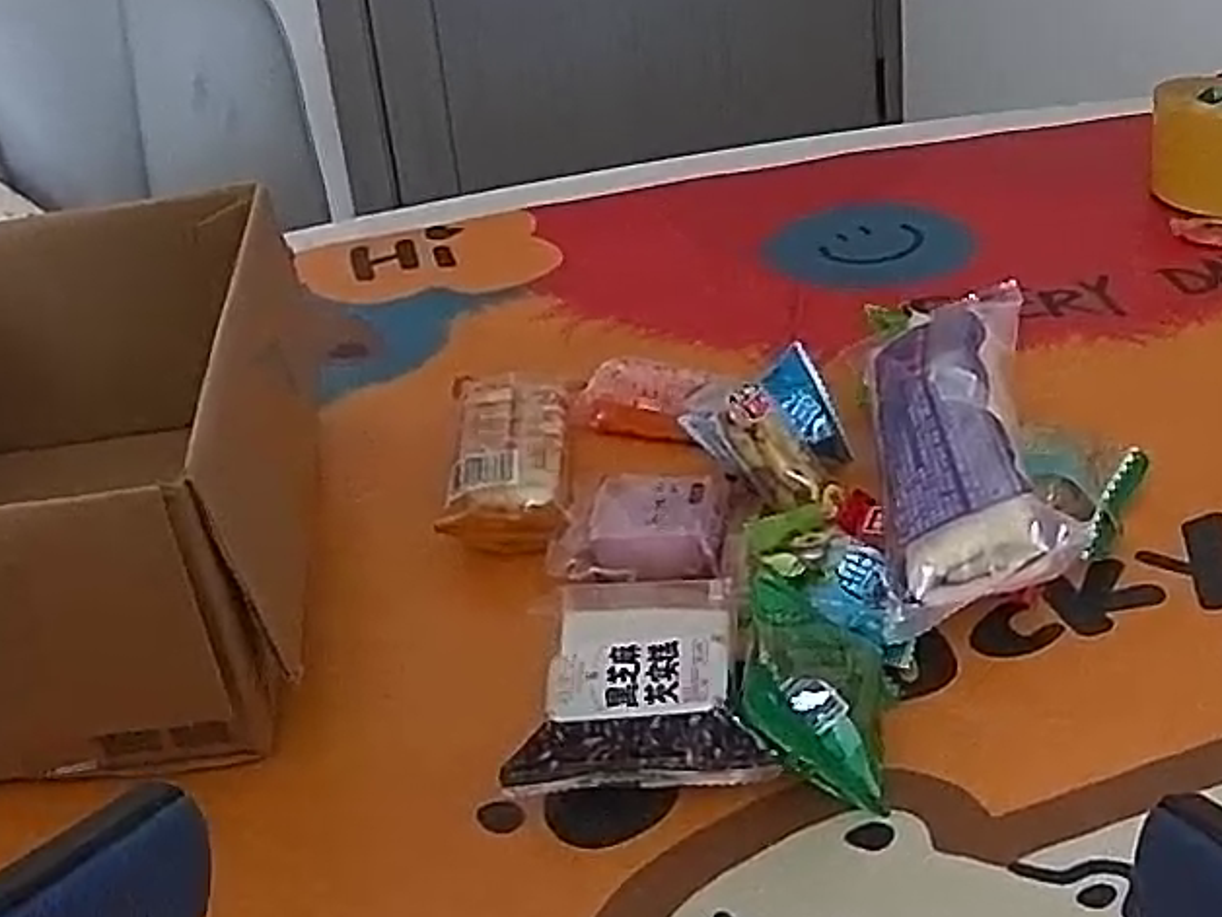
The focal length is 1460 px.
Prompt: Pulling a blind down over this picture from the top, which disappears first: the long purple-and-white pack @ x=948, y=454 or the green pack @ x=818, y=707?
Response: the long purple-and-white pack

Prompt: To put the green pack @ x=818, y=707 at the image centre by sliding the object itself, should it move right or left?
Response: left

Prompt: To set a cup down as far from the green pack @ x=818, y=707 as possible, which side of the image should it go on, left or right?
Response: left

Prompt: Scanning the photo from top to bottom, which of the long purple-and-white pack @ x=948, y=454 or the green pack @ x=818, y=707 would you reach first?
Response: the long purple-and-white pack

